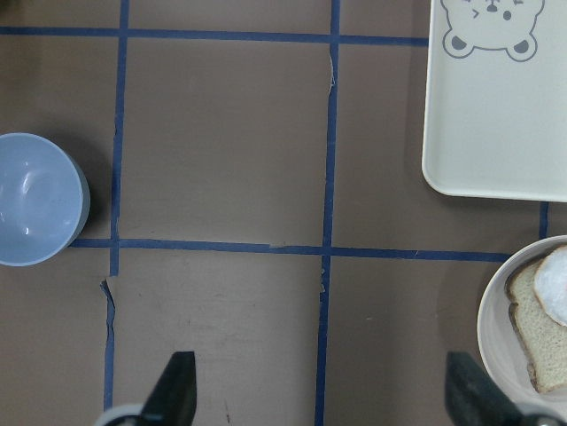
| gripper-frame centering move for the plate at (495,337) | right: 22.1 cm, down: 11.0 cm |
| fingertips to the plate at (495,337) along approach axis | 28.4 cm |
